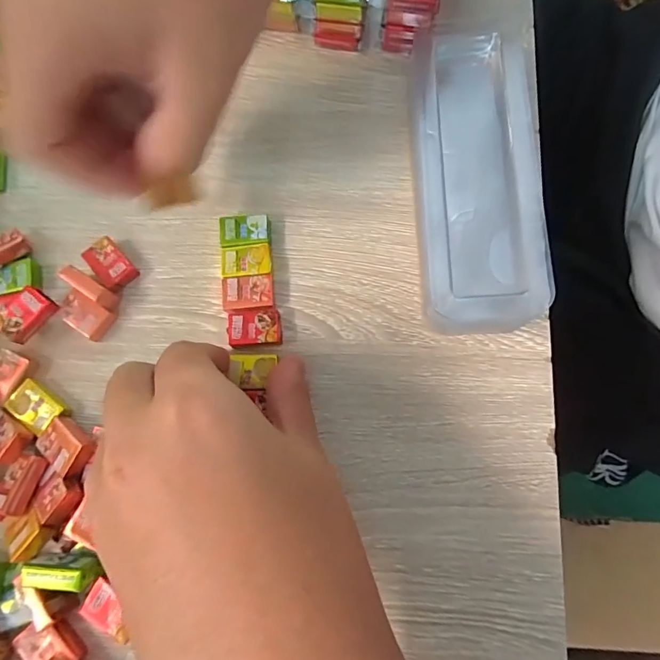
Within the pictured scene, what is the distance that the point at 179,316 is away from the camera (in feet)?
0.716

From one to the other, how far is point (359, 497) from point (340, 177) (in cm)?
16.6

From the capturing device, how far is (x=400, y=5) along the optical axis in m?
0.218

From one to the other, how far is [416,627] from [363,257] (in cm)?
17.2

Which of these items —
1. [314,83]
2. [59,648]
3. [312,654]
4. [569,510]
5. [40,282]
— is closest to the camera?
[312,654]

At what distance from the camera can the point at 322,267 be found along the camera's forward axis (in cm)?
22.0

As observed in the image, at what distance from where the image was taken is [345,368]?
20.8 centimetres

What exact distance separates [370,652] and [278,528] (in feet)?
0.132

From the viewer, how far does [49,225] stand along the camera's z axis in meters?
0.233

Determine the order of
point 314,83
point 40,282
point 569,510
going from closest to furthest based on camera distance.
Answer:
1. point 40,282
2. point 314,83
3. point 569,510

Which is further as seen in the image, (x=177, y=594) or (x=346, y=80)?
(x=346, y=80)

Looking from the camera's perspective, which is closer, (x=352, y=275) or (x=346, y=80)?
(x=352, y=275)

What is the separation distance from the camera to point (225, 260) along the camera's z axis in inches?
8.52

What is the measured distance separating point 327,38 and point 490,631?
0.314m

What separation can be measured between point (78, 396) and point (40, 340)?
37 mm

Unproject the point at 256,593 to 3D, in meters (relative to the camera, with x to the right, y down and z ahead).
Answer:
(-0.019, 0.067, 0.107)

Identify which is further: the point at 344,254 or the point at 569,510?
the point at 569,510

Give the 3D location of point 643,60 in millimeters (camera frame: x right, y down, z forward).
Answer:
(299, -257, 401)

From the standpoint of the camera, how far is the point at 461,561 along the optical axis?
188 mm

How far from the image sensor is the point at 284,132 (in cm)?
23.9

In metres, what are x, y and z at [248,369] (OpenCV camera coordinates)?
(-0.039, 0.019, 0.202)

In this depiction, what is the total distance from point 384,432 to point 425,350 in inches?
1.76

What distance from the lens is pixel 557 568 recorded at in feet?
0.606
